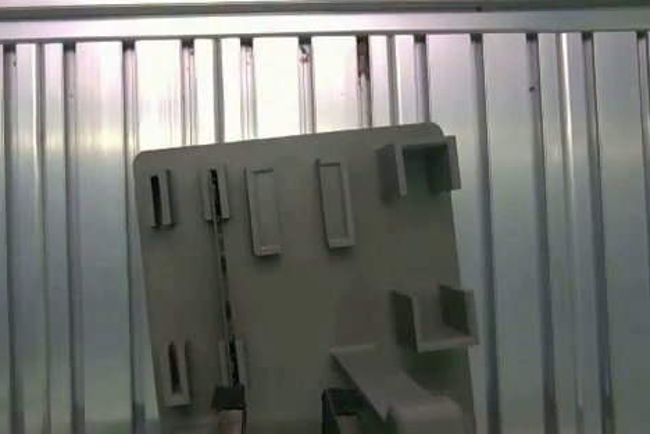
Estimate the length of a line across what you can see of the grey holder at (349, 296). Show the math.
Actual span ~ 19.9 cm
Edges: (150, 323), (468, 292)
Span in pixels = sqrt((468 - 150)**2 + (323 - 292)**2) = 320 px
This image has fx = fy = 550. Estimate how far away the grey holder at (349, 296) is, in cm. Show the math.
Depth = focal length * actual span / span in pixels = 550 * 19.9 / 320 = 34.2 cm
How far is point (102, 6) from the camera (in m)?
0.368
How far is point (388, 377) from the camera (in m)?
0.285
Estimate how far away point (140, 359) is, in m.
0.363
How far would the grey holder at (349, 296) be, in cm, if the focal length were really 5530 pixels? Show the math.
Depth = focal length * actual span / span in pixels = 5530 * 19.9 / 320 = 343.9 cm
